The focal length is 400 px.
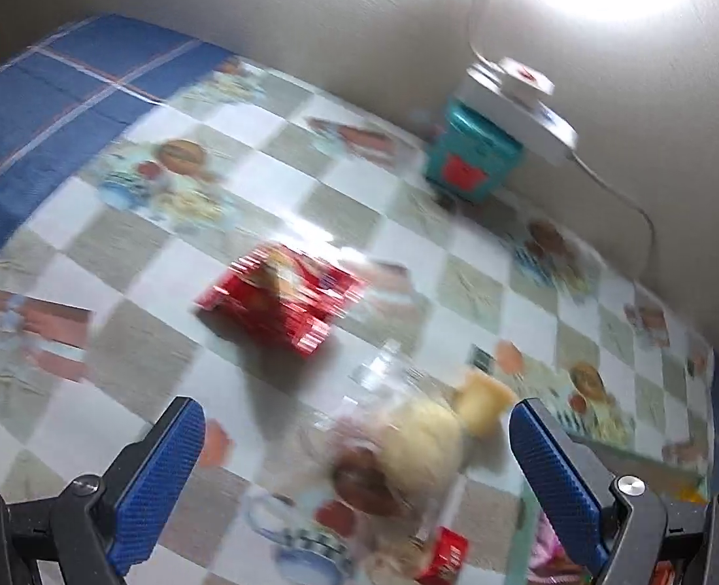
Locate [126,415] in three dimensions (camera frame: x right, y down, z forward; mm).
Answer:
(-139, 73, 203)

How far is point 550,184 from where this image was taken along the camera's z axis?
1.405 feet

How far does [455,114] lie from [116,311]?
32.9 centimetres

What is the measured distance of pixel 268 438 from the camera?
0.229m

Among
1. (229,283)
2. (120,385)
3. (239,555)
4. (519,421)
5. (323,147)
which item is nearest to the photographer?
(519,421)

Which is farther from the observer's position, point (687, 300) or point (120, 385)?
point (687, 300)

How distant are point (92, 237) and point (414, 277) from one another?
0.259m

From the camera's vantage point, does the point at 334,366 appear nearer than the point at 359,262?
Yes

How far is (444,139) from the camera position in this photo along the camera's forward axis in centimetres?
36.5

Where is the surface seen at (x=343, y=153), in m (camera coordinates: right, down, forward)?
(-0.016, -0.139, 0.386)

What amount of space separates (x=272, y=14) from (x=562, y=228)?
434 mm

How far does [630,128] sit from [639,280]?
0.231 meters

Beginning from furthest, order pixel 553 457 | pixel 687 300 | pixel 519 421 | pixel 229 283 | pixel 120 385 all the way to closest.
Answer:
1. pixel 687 300
2. pixel 229 283
3. pixel 120 385
4. pixel 519 421
5. pixel 553 457

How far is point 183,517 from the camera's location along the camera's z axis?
0.612ft

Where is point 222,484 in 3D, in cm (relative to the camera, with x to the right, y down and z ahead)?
(-7.9, 11.1, 20.5)

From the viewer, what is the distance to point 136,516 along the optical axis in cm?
6.6

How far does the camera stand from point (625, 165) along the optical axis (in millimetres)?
369

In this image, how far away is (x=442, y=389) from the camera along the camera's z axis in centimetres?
28.7

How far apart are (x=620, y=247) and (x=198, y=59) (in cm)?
58.3

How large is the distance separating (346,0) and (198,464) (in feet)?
1.448

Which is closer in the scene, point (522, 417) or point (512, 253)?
point (522, 417)

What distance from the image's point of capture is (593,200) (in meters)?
0.419

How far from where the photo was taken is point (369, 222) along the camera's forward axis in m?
0.347
